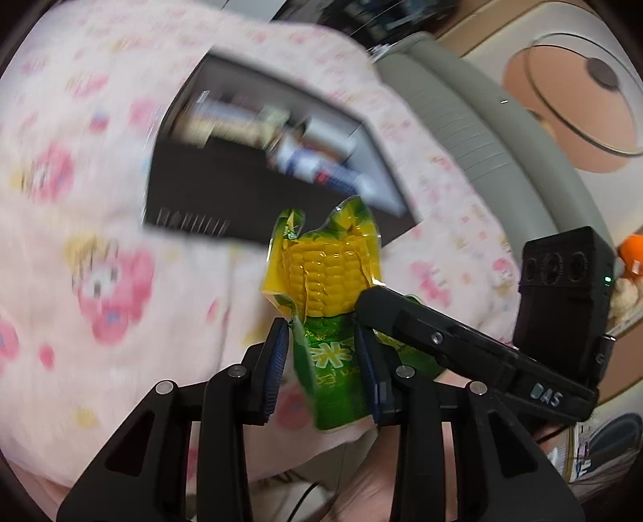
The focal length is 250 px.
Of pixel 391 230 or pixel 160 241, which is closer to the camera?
pixel 160 241

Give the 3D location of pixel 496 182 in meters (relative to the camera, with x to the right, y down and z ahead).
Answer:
(0.607, -0.274, 0.655)

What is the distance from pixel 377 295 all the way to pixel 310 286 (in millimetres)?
37

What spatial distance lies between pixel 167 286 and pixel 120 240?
6.4cm

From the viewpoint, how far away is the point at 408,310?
115mm

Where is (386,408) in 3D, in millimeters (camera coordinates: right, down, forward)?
(21, 47, 67)

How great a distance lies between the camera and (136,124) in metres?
0.212

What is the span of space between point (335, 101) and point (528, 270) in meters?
0.675

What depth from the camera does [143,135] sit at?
0.216m

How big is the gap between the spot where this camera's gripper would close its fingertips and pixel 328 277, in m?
0.027

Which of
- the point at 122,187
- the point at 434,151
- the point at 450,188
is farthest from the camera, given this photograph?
the point at 434,151

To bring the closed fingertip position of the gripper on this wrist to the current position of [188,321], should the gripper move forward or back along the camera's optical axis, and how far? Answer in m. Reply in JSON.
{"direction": "forward", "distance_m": 0.052}

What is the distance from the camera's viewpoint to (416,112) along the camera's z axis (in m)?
0.871

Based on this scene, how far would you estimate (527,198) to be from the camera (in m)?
0.602

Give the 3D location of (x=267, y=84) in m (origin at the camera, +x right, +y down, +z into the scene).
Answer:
(-0.080, -0.270, 0.299)

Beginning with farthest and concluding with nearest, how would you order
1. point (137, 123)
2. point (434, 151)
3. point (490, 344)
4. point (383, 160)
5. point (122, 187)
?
point (434, 151) → point (383, 160) → point (137, 123) → point (122, 187) → point (490, 344)

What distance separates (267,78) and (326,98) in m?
0.108

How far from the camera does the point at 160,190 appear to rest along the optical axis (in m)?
0.170

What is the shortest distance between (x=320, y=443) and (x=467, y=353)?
0.176 metres

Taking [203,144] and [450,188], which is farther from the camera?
[450,188]

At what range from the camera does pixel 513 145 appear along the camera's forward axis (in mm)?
636

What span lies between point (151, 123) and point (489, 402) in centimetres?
39.8

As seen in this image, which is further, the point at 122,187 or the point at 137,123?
the point at 137,123

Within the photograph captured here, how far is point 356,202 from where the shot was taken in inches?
5.76

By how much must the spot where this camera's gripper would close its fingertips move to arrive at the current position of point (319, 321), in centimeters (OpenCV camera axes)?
(0.0, -0.2, 0.2)

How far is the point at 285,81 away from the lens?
304 mm

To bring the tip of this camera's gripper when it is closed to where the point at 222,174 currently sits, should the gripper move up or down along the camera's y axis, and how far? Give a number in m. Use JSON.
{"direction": "up", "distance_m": 0.104}
